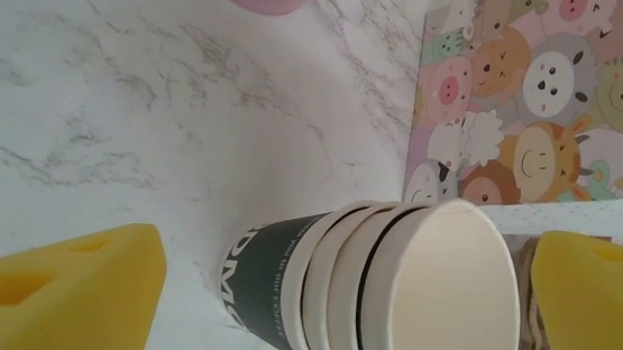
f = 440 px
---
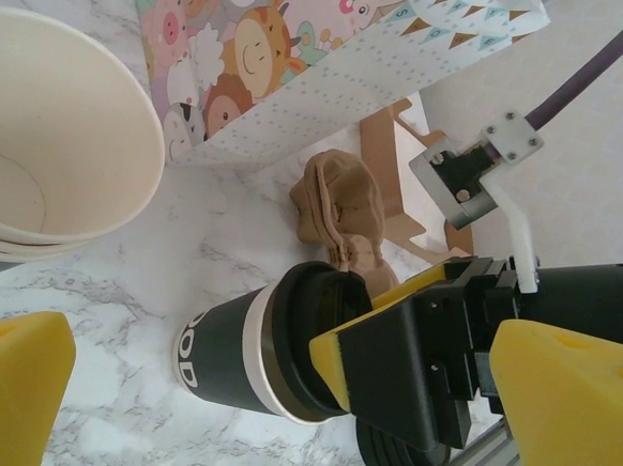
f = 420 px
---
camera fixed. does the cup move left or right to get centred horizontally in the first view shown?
left
